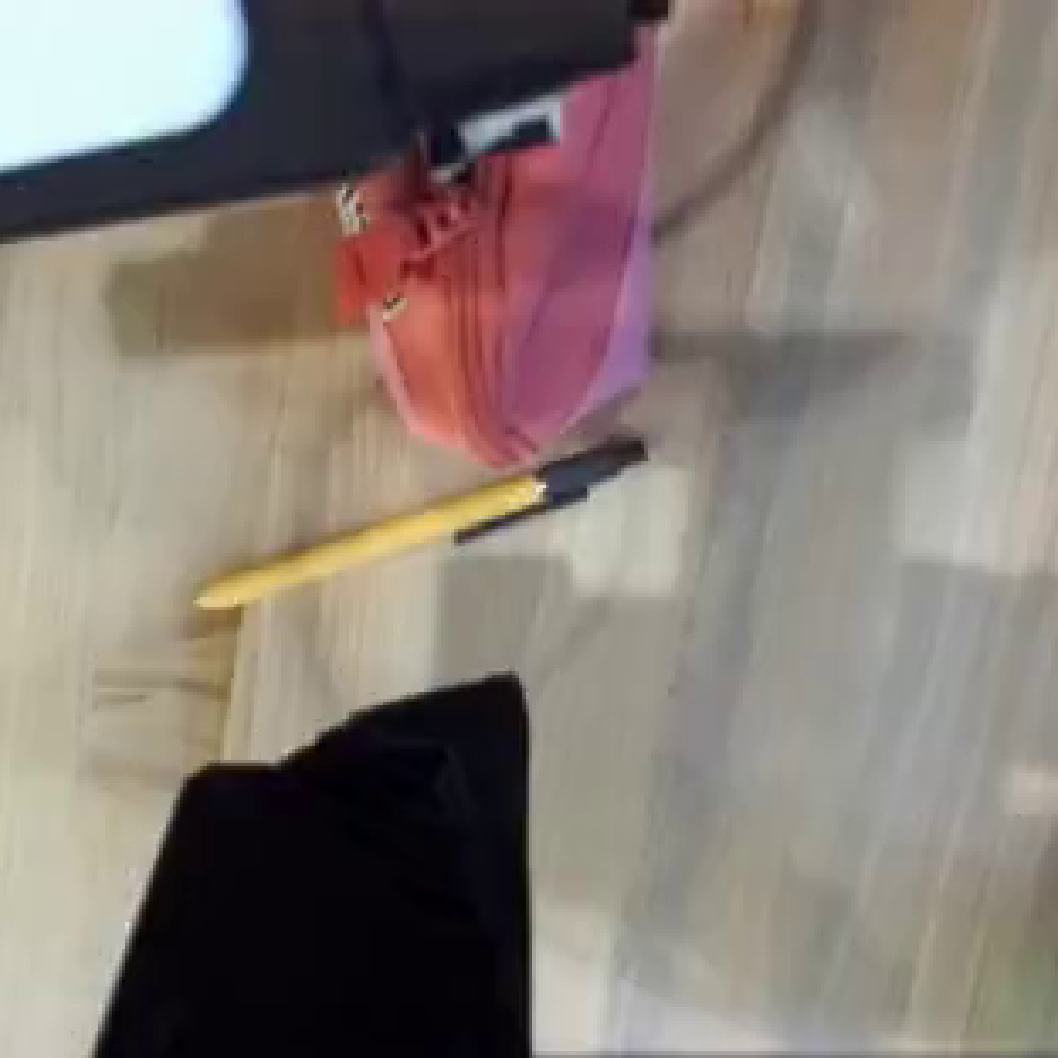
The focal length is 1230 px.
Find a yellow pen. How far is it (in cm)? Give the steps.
Position in the image: (557, 486)
Opposite edges: (203, 608), (645, 454)
Size in pixels = sqrt((645 - 203)**2 + (608 - 454)**2) = 468 px
Physical size ~ 14.5 cm
Distance from the camera = focal length * physical size / size in pixels = 1230 * 14.5 / 468 = 38.1 cm
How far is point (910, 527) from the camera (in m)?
0.371
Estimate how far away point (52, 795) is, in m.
0.405
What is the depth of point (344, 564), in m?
0.383
